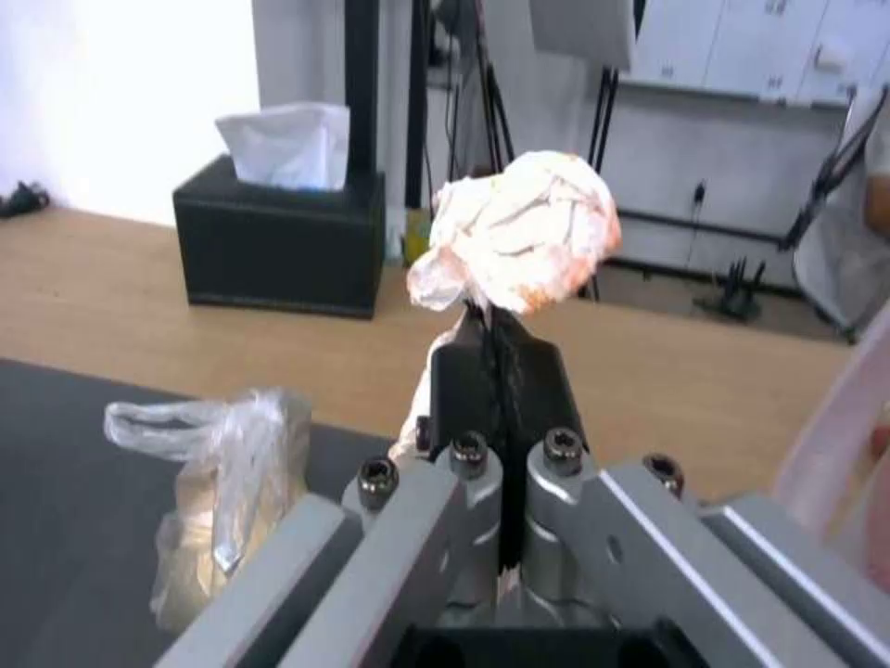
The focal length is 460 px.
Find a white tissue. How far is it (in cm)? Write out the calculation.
Position in the image: (292, 147)
Edge pixels: (227, 146), (348, 146)
Apparent size = 348 − 227 = 121 px
True size ≈ 12.4 cm
Depth = focal length × true size ÷ apparent size = 460 × 12.4 ÷ 121 = 47.1 cm
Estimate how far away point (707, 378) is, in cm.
49.6
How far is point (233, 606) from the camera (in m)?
0.06
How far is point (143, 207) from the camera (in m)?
0.64
